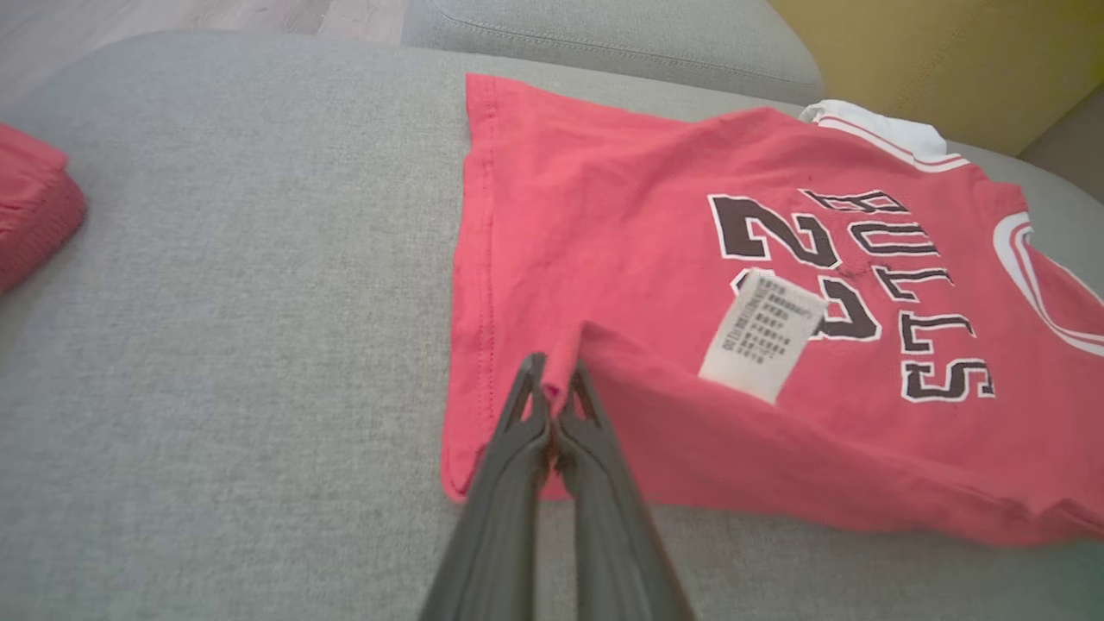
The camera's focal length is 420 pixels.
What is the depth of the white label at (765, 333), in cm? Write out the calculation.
Physical size ≈ 3.3 cm
Opposite edges: (737, 389), (791, 283)
Apparent size = √((791 − 737)² + (389 − 283)²) = 119 px
Depth = focal length × physical size ÷ apparent size = 420 × 3.3 ÷ 119 = 11.6 cm
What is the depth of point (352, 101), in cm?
25.8
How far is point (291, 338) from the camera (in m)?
0.165
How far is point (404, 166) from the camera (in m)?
0.228
